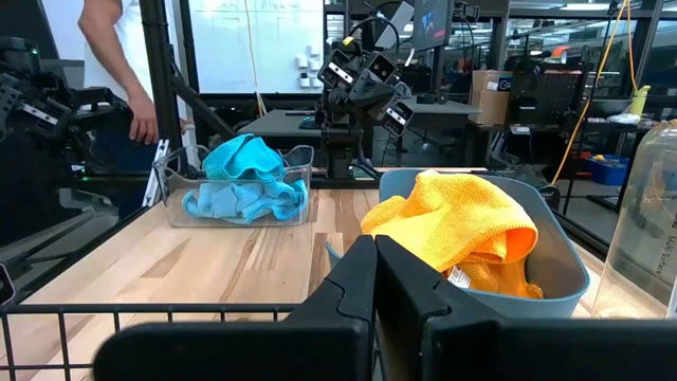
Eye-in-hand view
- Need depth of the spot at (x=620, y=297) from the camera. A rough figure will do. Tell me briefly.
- Looks like 34 cm.
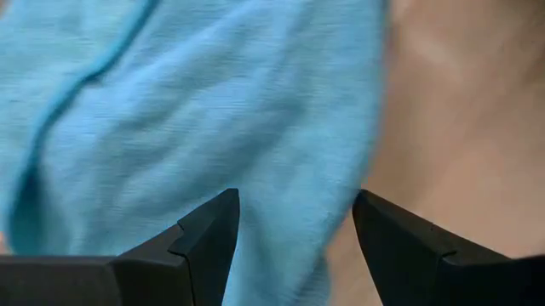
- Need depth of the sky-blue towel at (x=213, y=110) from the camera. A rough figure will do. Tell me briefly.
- Looks like 13 cm.
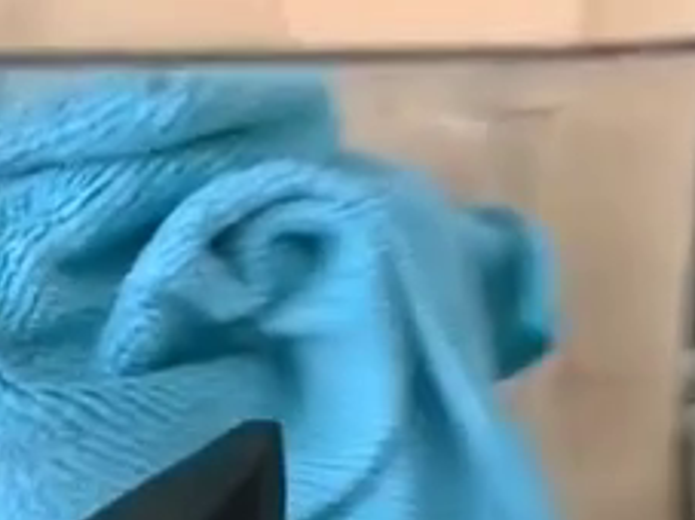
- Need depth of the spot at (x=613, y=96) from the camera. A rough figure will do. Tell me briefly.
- Looks like 29 cm.
